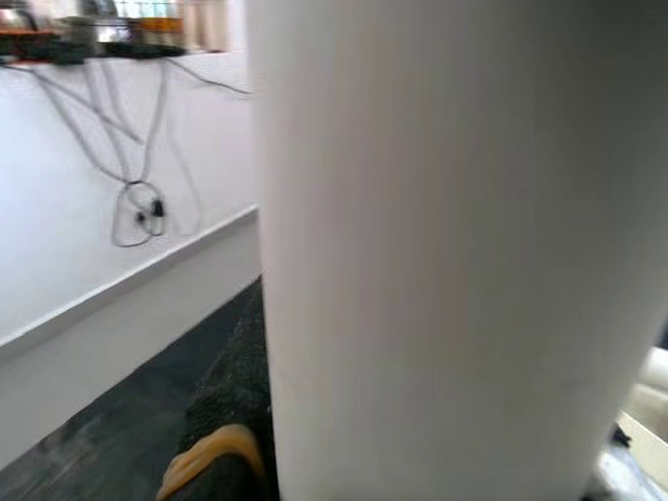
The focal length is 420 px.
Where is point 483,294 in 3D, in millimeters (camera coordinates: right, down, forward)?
(18, 6, 51)

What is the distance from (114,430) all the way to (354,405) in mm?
351

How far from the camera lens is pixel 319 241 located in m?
0.054

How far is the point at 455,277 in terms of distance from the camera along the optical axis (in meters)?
0.051

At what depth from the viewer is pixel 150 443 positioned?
326mm

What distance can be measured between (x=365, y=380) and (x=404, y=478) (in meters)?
0.021

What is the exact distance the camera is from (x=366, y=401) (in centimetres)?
6.1

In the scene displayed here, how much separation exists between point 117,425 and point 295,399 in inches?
13.58

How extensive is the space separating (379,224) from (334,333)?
0.017m

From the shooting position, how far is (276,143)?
0.175ft

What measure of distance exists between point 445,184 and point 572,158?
1.3 cm

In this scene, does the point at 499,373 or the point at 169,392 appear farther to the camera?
the point at 169,392

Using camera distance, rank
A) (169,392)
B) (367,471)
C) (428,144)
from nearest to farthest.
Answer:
(428,144) < (367,471) < (169,392)

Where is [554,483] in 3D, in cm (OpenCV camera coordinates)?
(3.5, 3.8, 6.7)

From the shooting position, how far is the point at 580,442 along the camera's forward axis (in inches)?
2.44

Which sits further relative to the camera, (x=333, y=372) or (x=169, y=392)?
(x=169, y=392)

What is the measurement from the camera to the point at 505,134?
0.044 metres

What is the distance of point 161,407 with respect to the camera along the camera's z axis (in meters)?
0.354

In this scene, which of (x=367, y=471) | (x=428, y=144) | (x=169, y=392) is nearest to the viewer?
(x=428, y=144)

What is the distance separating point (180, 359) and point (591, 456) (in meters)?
0.395

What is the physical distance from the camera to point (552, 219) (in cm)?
4.6

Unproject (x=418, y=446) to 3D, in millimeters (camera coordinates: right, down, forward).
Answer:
(12, 31, 63)

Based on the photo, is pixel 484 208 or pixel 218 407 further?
pixel 218 407
